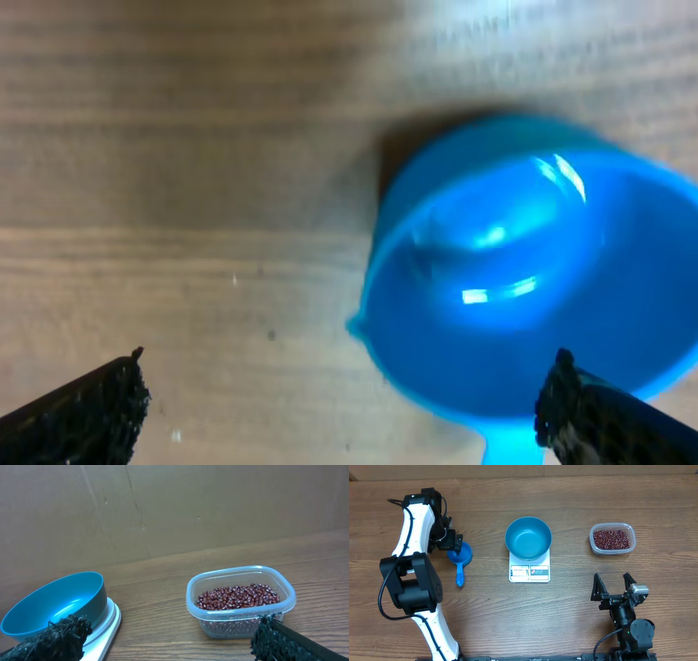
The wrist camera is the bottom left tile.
- does the tool need to go right to center on the scale at pixel (106, 623)
Answer yes or no.
- No.
- Robot self-check: advance 38 centimeters in gripper direction; still short of the scale at pixel (106, 623)? Answer yes or no.
- No.
- Let me know the depth of the bowl at pixel (54, 603).
- Depth: 37.4 centimeters.
- Does reaching the bowl at pixel (54, 603) mean moving the hand left or right?
- I'm going with left.
